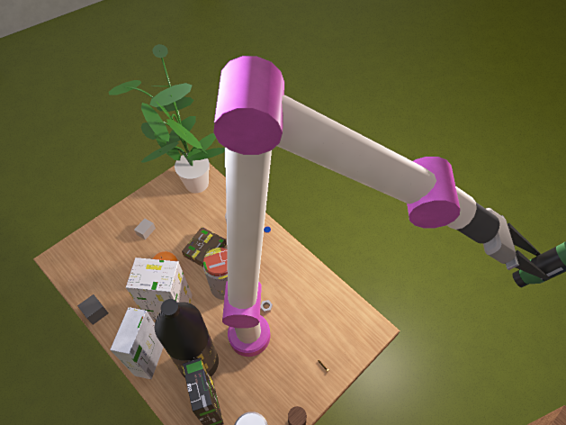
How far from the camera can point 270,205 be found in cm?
212.0

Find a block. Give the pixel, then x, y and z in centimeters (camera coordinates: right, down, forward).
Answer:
[145, 229], at (-35.3, 4.3, 129.3)

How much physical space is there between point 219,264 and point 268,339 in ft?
0.673

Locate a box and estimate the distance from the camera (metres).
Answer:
(157, 284), 1.043 metres

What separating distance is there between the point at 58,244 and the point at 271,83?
98.2 cm

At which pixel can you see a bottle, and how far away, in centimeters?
(185, 335), 89.9 centimeters

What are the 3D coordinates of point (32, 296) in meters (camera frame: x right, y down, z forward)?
(-0.938, 0.316, 1.912)

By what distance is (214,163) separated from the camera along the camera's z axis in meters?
2.257

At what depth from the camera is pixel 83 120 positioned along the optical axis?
2.423 meters

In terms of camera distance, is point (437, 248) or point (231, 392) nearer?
point (231, 392)

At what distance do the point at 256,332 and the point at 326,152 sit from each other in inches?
23.94

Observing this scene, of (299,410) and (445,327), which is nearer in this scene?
(299,410)

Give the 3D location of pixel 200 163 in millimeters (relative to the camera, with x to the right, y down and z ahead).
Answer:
(-220, -131, 1340)

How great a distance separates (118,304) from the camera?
3.956 feet

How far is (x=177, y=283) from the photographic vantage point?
1082 mm

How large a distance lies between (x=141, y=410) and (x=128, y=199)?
0.752 metres

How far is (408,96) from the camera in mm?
2476

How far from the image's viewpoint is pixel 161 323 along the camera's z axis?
0.893m

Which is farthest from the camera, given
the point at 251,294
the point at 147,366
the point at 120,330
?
the point at 147,366

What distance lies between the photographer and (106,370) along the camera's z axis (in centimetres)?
174.7
